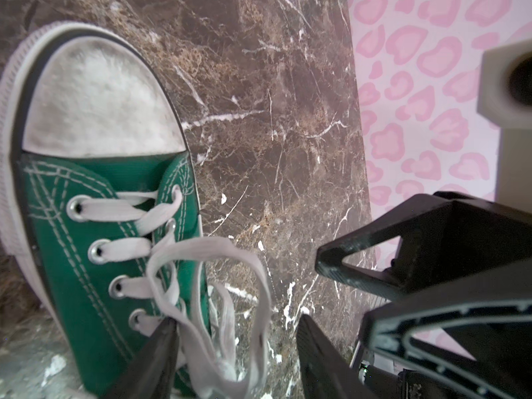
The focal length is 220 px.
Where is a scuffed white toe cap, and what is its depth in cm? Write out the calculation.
Pixel: (101, 111)
Opposite edges: (100, 37), (104, 157)
Apparent span = sqrt((104 - 100)^2 + (157 - 37)^2) = 120 px
True span ≈ 4.7 cm
Distance from the camera = focal length * true span / apparent span = 220 * 4.7 / 120 = 8.6 cm
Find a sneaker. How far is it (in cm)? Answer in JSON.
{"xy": [92, 186], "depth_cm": 8.8}
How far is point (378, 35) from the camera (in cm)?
54.5
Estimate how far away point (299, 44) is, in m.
0.323
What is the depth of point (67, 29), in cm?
8.9
